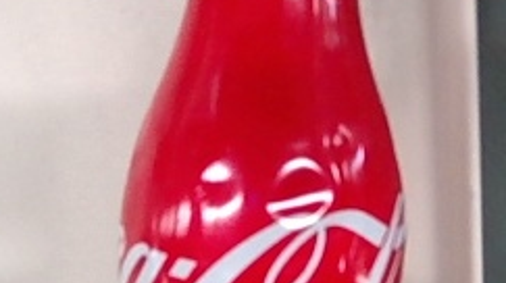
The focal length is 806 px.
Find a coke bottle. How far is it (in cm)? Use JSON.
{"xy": [265, 194], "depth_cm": 11.5}
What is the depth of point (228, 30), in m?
0.121
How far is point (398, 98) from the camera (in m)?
0.212
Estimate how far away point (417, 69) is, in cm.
21.2
